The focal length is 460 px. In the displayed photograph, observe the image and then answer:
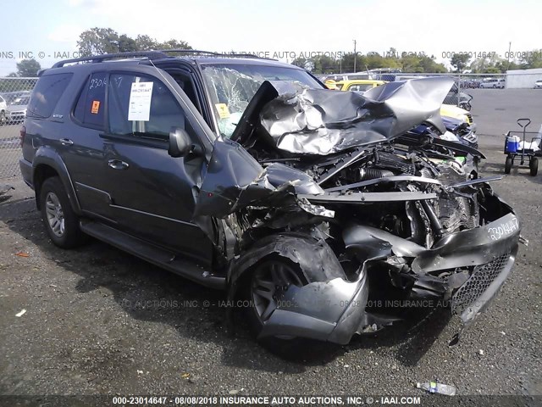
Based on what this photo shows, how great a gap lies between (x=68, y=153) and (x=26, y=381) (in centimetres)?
249

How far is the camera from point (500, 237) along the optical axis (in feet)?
10.8

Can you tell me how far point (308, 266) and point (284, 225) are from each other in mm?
394

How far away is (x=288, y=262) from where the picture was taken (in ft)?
9.60

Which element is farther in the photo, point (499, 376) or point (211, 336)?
point (211, 336)

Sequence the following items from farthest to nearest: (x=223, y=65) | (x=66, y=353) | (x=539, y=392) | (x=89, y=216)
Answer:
(x=89, y=216), (x=223, y=65), (x=66, y=353), (x=539, y=392)

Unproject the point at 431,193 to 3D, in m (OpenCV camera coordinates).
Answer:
(1.07, -0.07, 3.09)

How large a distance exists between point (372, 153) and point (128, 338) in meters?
2.32

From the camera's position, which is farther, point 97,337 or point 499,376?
point 97,337

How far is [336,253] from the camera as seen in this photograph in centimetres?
327

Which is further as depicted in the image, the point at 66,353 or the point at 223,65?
the point at 223,65

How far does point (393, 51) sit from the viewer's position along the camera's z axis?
136 ft

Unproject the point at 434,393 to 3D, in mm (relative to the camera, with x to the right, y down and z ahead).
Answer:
(976, 1133, 2764)

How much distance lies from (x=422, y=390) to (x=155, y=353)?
1783mm

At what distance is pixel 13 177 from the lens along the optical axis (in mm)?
9766

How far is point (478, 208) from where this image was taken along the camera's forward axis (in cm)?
386

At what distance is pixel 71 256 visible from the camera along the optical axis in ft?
16.6

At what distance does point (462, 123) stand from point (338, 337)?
4394 millimetres

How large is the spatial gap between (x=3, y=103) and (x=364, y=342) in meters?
13.2

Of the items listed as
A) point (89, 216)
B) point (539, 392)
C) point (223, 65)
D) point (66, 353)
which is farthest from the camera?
point (89, 216)

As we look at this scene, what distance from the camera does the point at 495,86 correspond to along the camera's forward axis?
39.6 meters

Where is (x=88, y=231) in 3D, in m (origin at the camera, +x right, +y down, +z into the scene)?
(-1.87, 0.28, 4.74)

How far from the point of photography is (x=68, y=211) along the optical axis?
16.5 ft
